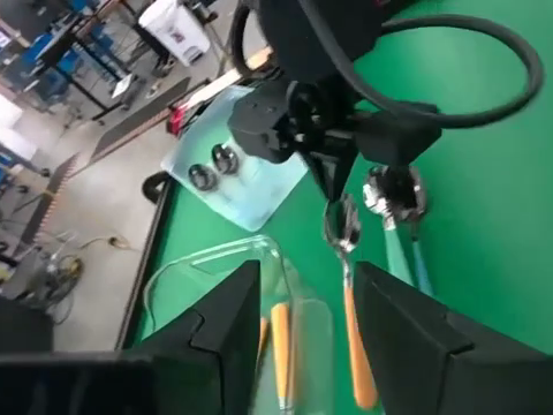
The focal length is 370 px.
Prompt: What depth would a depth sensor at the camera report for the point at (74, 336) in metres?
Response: 2.32 m.

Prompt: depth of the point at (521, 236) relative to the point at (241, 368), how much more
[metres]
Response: 0.23 m.

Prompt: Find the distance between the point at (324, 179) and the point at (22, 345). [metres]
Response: 2.56 m.

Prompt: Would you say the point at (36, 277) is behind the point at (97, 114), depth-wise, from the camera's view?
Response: No.

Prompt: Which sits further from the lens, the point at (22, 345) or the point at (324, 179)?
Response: The point at (22, 345).

